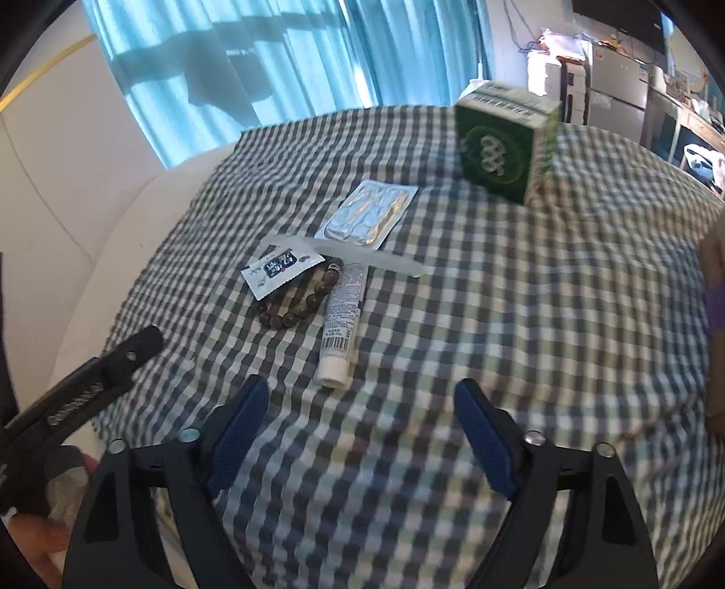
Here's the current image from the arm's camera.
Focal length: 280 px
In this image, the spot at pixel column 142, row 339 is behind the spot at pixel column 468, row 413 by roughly 3 centimeters.
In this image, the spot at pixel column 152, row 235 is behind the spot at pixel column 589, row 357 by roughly 25 centimeters.
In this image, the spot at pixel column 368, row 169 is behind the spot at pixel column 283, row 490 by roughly 16 centimeters.
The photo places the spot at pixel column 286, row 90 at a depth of 96 centimeters.
